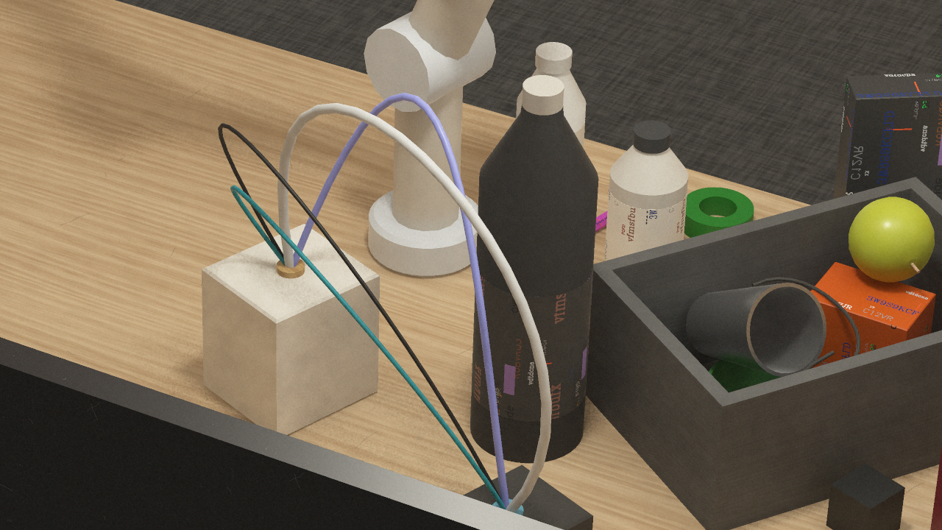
the cup at pixel x=759, y=327 camera range - 2.64 metres
the spot at pixel x=602, y=87 distance from the block at pixel x=865, y=501 - 1.96 metres
direct distance the cup at pixel x=759, y=327–the bottle at pixel x=548, y=270 - 0.23 metres
front-most of the spot at pixel x=729, y=16, the bottle at pixel x=548, y=270 - the bottle at pixel x=548, y=270
more distant: the spot at pixel x=602, y=87 or the block at pixel x=865, y=501 - the spot at pixel x=602, y=87
the spot at pixel x=747, y=391 depth estimate - 2.47 metres
more distant of the spot at pixel x=625, y=29 / the spot at pixel x=556, y=492 - the spot at pixel x=625, y=29
camera range to the spot at pixel x=464, y=93 - 4.38 metres
